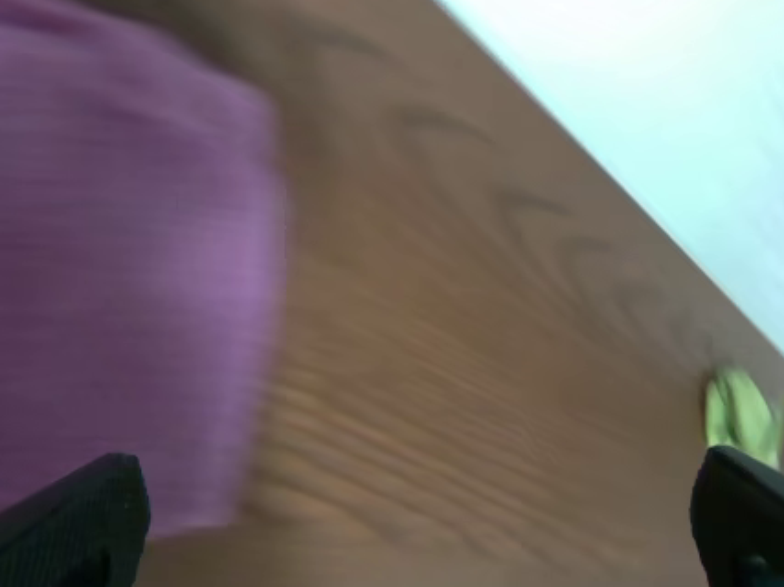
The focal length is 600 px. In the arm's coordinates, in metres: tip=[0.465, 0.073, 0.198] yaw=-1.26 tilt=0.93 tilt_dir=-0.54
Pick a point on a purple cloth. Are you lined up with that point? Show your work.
Purple cloth: pixel (50, 189)
Where the gripper would land if lowered vertically: (57, 387)
Offset right in the picture ~ -0.007 m
Offset up in the picture ~ 0.078 m
Picture right, in the arm's axes = (cos(yaw), sin(yaw)) = (cos(-1.26), sin(-1.26)) = (0.306, -0.952)
Picture up, in the arm's axes = (-sin(yaw), cos(yaw)) = (0.952, 0.306)
Move = offset right * picture right + offset up * picture up = -0.007 * (0.306, -0.952) + 0.078 * (0.952, 0.306) = (0.072, 0.031) m
Target = tip + move = (0.465, 0.073) + (0.072, 0.031) = (0.537, 0.104) m
Length of the move = sqrt(0.072**2 + 0.031**2) = 0.078 m
Lined up (within 0.02 m)? 0.078 >= 0.02, so no
